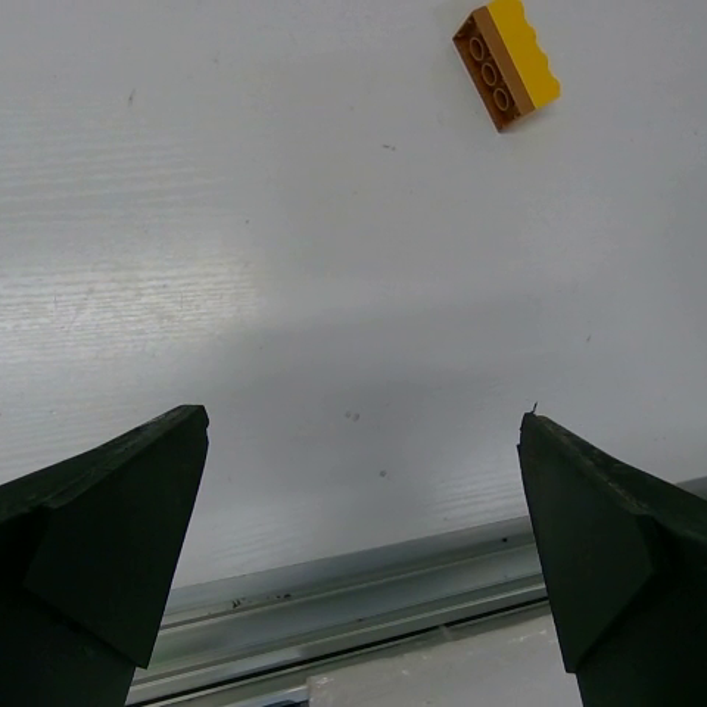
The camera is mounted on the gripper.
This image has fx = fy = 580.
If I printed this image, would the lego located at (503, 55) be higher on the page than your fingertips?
yes
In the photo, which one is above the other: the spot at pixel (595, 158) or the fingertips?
the spot at pixel (595, 158)
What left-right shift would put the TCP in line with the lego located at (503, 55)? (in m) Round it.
right 0.07 m
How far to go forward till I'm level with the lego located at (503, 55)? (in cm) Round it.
about 26 cm
